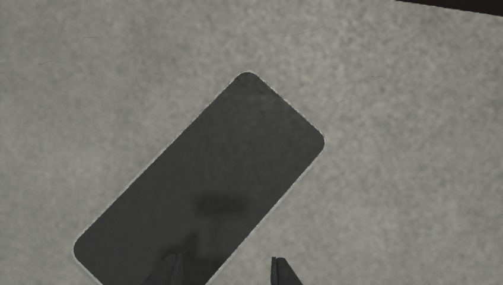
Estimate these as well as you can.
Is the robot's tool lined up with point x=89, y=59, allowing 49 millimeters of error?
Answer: Nope
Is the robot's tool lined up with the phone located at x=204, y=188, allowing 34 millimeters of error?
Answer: Yep
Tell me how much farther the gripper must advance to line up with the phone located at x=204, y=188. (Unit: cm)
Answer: Approximately 6.8 centimeters
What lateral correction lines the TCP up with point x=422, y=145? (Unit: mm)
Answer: 127 millimeters to the right
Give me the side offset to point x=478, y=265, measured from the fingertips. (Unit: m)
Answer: 0.160 meters to the right
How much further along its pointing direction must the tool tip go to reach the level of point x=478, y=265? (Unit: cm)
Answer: Approximately 6.2 centimeters
